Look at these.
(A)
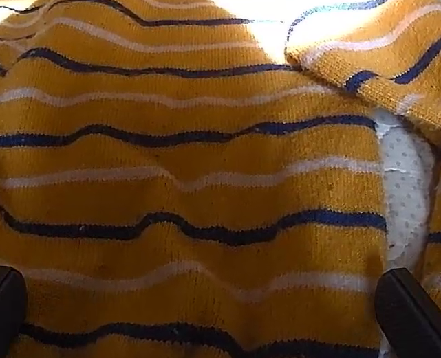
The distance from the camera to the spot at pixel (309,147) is one hundred forty-eight millimetres.
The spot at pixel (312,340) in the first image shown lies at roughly one hundred five millimetres from the camera.
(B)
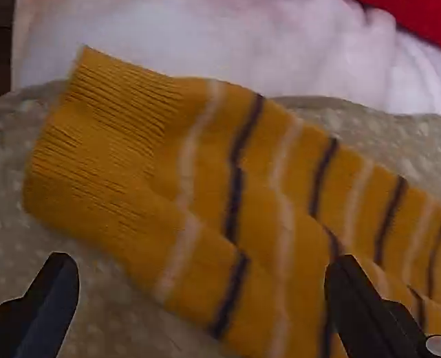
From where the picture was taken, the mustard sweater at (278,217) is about one hundred fifty-six millimetres away.
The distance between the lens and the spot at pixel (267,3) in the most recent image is two hundred ninety-five millimetres.
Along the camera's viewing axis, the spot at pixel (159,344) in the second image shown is one hundred thirty-four millimetres out.
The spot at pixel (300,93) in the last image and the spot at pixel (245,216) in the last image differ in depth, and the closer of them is the spot at pixel (245,216) in the last image.
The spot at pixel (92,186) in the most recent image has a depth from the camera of one hundred thirty-five millimetres.
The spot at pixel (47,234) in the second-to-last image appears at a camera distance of one hundred thirty-three millimetres.
